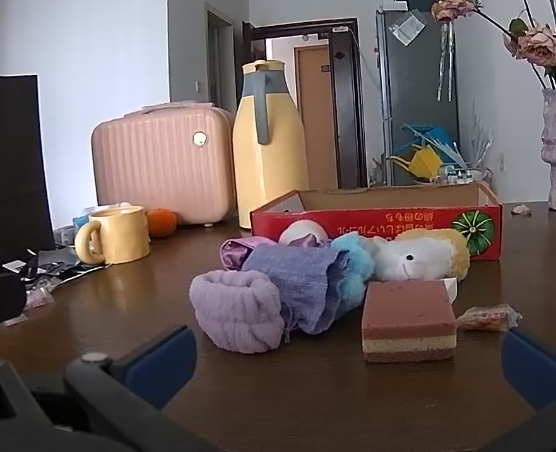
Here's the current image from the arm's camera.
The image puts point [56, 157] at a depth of 3.35 metres.
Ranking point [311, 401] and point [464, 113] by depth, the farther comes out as point [464, 113].
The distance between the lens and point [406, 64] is 3.23 metres.
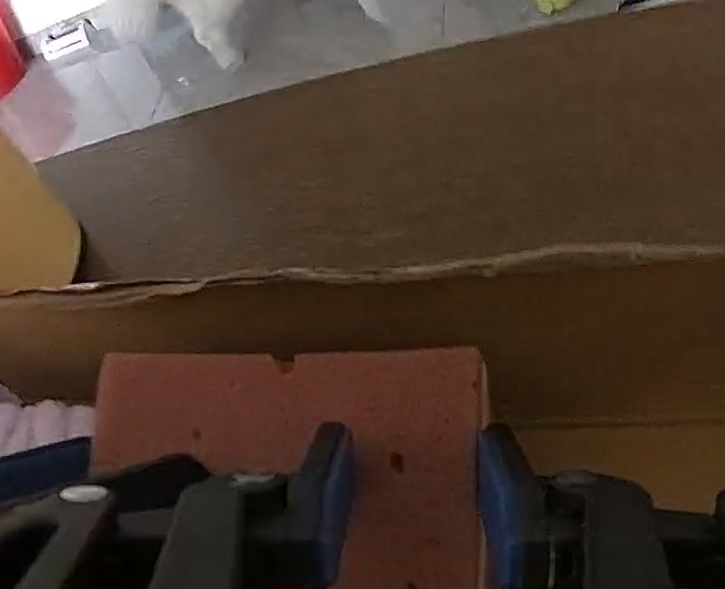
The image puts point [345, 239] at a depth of 0.29 metres.
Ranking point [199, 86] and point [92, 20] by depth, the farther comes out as point [92, 20].
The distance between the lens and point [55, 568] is 0.08 metres.
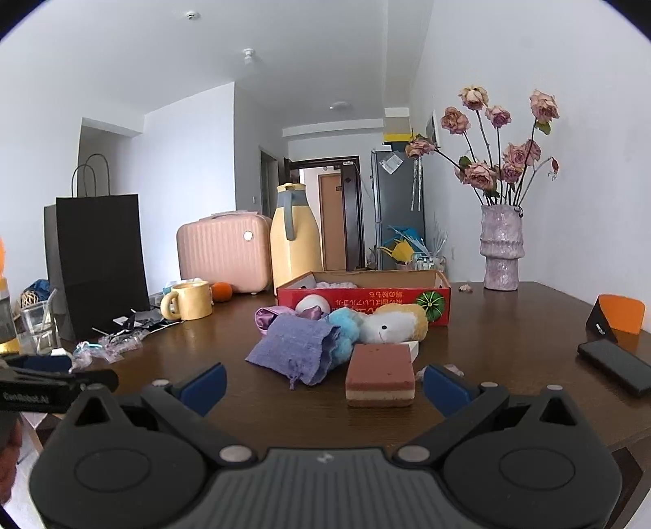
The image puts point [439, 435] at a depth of 0.06 metres.
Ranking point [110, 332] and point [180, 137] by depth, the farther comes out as point [180, 137].
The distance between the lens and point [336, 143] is 4.75 metres.
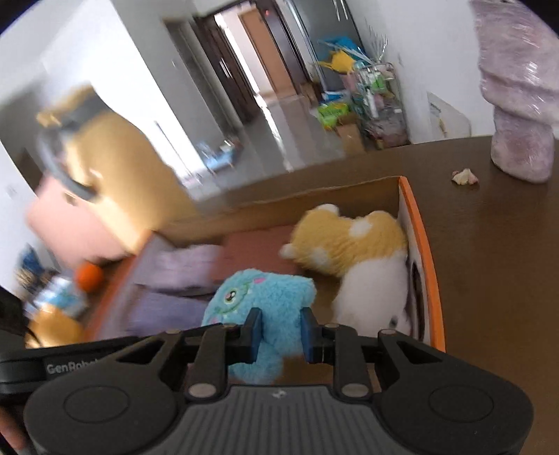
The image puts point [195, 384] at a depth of 0.06 metres.
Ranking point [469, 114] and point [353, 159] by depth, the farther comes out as point [469, 114].
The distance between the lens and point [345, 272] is 0.21 metres.
